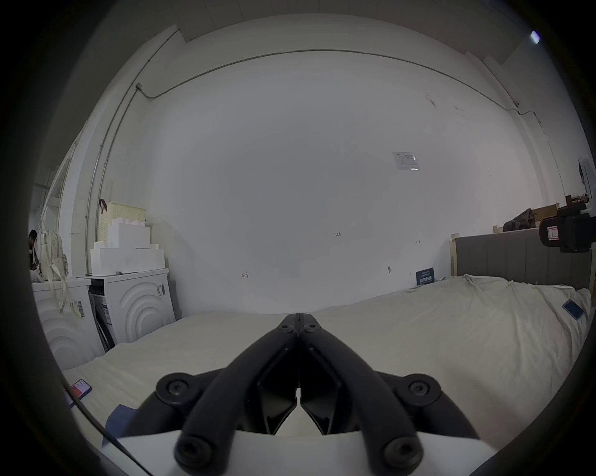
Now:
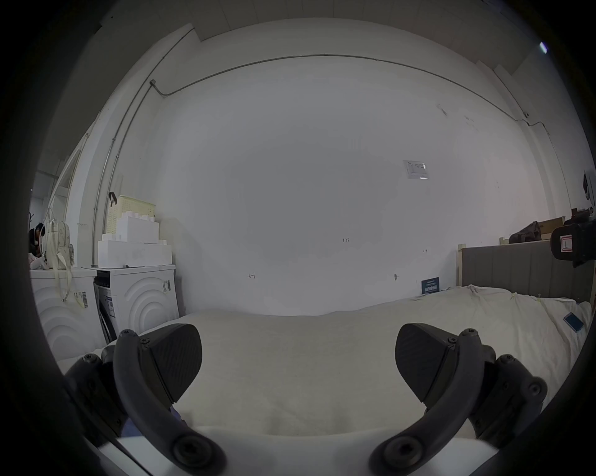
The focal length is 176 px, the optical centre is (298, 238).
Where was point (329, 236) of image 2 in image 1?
[320, 231]
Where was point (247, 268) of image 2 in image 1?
[240, 267]
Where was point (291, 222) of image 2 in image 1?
[281, 220]
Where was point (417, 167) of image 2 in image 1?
[407, 158]
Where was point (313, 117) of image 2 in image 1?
[299, 112]
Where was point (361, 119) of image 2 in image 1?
[348, 112]
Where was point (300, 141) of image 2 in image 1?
[287, 137]
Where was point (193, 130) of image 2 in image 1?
[180, 132]
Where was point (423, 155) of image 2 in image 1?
[412, 146]
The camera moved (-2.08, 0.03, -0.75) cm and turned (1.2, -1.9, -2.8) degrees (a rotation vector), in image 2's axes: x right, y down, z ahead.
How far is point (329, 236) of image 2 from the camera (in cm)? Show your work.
In image 1: (320, 231)
Lens distortion: small
Corrected for the turn = (320, 231) rotated by (-1.2, 1.9, 2.8) degrees = (326, 236)
Shift in x = 326 - 329 = -3 px, too small to triangulate
Depth ~ 114.4 cm
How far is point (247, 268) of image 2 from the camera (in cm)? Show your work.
In image 1: (240, 267)
Lens distortion: small
Corrected for the turn = (240, 267) rotated by (-1.2, 1.9, 2.8) degrees = (245, 268)
Shift in x = 245 - 247 = -2 px, too small to triangulate
Depth ~ 116.7 cm
